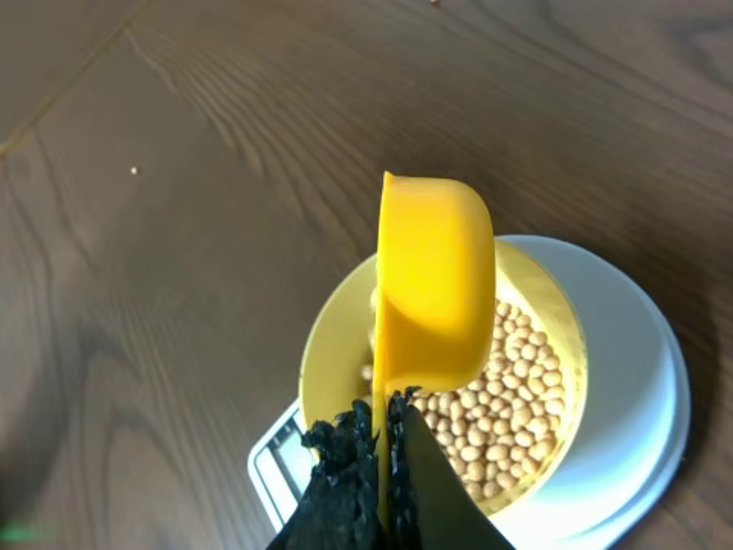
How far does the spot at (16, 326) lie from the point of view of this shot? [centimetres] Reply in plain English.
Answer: It's 51.6 cm away.
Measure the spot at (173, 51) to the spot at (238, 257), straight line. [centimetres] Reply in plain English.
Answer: My estimate is 38.1 cm.
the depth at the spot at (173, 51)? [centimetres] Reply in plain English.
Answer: Looks like 62.7 cm.
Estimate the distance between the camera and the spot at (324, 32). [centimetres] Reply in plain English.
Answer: It's 48.5 cm away.
